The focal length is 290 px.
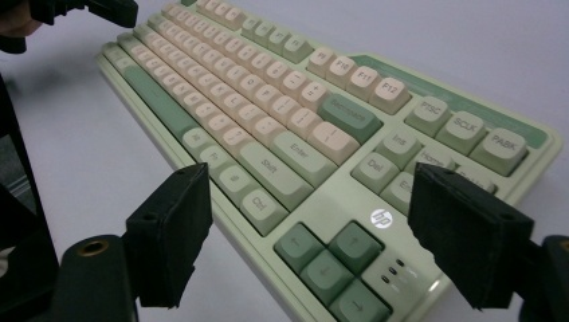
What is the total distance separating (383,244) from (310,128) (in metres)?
0.08

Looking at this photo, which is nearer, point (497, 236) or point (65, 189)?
point (497, 236)

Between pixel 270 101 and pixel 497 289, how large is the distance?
0.525ft

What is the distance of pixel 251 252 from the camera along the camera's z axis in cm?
14.6

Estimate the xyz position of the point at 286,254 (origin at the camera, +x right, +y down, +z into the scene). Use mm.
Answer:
(1, 44, 136)

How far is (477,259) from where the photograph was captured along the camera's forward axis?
0.07 m

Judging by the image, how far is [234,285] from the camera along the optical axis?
15.8 centimetres

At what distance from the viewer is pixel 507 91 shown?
20.2 cm

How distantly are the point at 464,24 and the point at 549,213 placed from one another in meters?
0.18

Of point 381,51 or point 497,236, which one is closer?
point 497,236

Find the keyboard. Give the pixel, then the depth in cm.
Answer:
(322, 201), 15.3 cm

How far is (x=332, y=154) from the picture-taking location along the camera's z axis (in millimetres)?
163

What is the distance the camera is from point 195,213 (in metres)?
0.08

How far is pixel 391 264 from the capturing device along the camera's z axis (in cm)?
12.8

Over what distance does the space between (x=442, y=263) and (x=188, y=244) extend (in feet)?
0.23

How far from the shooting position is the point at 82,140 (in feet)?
0.85

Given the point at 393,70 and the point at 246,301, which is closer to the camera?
the point at 246,301

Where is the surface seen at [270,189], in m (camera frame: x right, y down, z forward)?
(-0.007, 0.016, 0.161)
